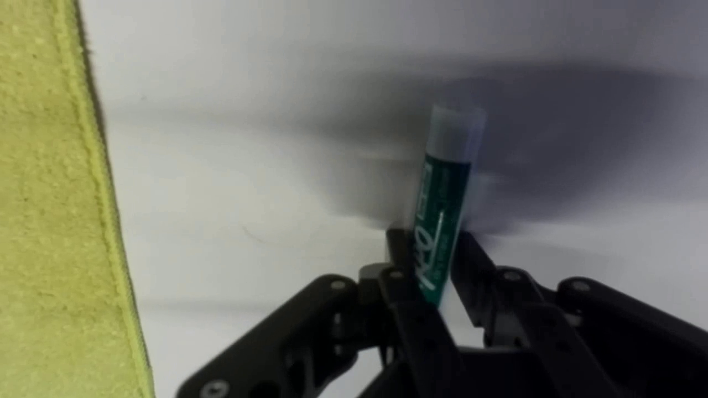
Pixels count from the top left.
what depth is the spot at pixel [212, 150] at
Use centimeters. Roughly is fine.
16 centimeters
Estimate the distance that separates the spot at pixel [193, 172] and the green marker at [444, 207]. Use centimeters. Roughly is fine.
10 centimeters
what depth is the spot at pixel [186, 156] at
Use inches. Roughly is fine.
6 inches
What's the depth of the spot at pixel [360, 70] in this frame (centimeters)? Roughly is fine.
15 centimeters
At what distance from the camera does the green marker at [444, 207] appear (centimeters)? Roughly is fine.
15 centimeters
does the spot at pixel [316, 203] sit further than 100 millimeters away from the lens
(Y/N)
Y
